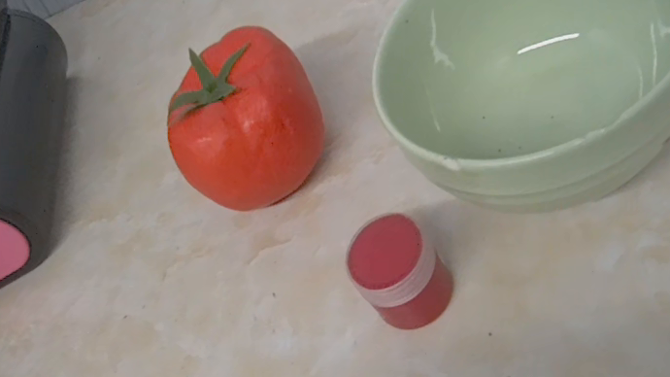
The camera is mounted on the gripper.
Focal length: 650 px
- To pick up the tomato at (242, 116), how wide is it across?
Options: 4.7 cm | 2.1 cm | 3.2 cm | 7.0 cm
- 7.0 cm
